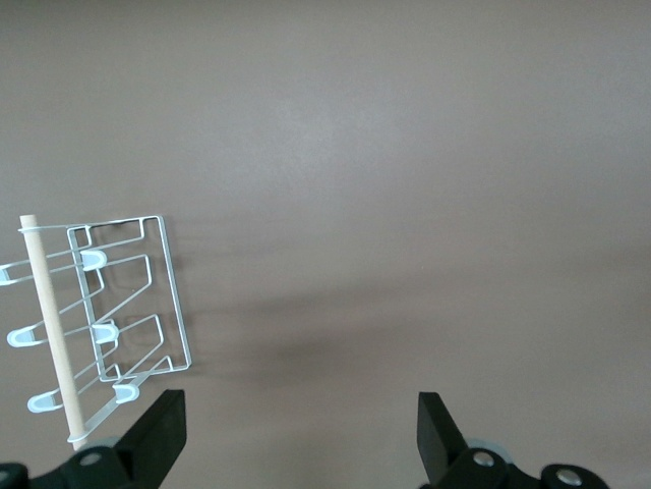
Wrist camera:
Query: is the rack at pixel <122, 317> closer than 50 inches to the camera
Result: yes
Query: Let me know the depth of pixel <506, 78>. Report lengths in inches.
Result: Looks like 21.1 inches.
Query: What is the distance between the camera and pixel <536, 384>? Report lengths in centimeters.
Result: Around 59.4 centimeters.
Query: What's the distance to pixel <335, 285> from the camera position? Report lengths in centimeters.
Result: 57.0 centimeters from the camera.
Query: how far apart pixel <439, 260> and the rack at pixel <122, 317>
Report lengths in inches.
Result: Roughly 18.4 inches.
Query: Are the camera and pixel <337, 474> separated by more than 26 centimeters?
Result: yes
